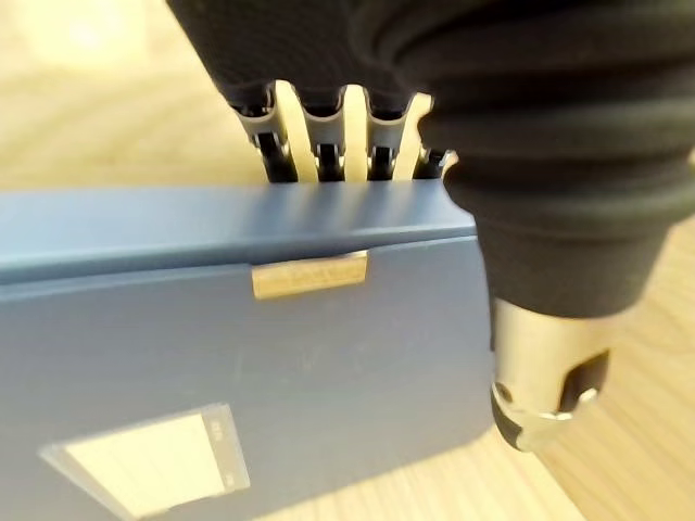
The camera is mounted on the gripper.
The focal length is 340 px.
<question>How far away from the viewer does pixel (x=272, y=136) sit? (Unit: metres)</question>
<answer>Estimated at 0.105 metres.</answer>
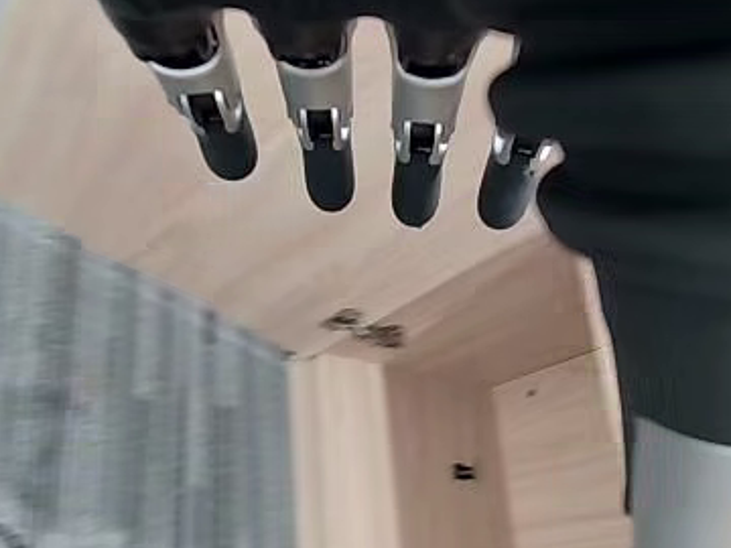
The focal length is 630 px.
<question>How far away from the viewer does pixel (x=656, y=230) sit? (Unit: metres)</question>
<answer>Estimated at 0.062 metres.</answer>
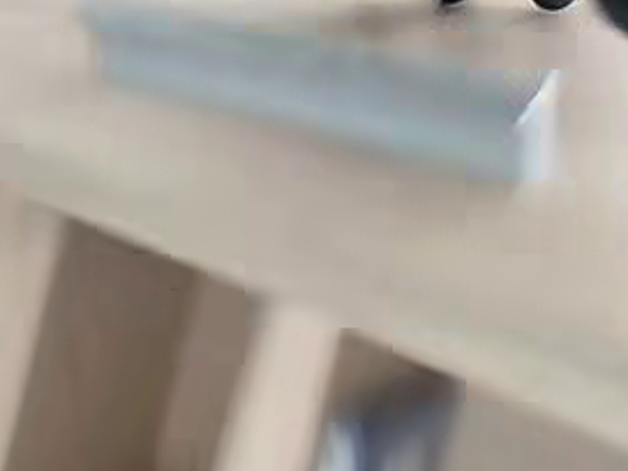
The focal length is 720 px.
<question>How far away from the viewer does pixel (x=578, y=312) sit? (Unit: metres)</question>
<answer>Estimated at 0.107 metres.</answer>
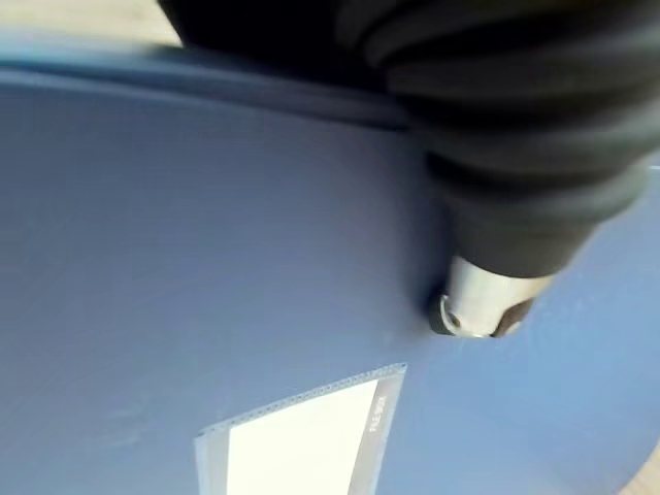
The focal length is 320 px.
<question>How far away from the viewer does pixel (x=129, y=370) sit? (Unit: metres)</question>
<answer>Estimated at 0.083 metres.</answer>
